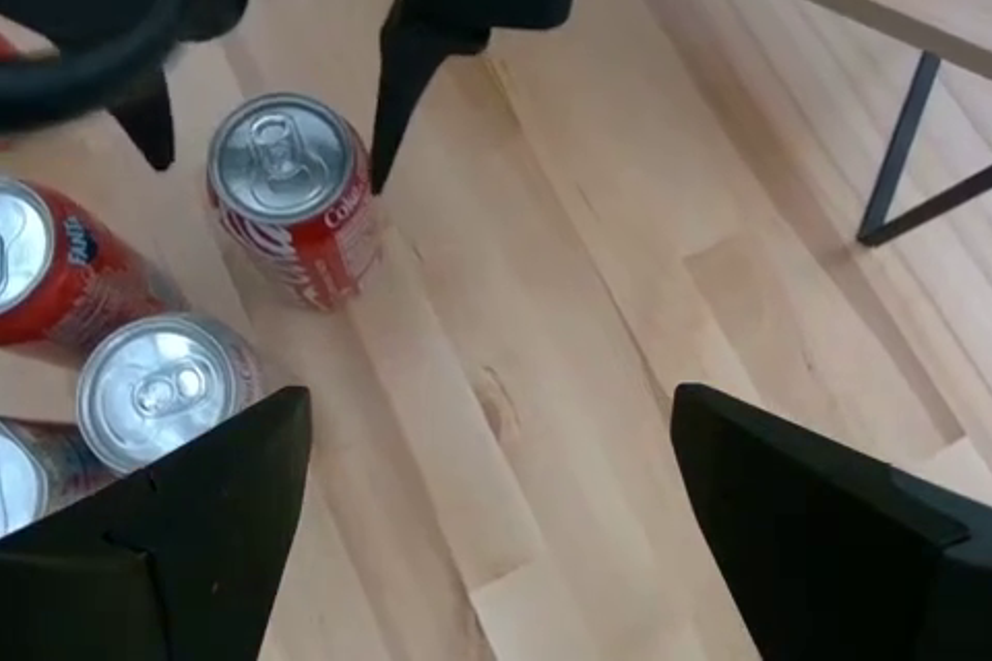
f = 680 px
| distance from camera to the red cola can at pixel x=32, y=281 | 0.240 m |
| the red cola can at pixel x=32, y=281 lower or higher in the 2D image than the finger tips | Higher |
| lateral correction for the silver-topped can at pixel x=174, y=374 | Left |
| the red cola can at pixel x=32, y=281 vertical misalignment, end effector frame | Down: 0.025 m |
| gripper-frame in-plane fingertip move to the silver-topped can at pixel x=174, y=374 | Left: 0.102 m, down: 0.052 m |
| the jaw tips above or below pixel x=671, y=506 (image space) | Above |
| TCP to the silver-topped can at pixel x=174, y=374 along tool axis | 0.111 m |
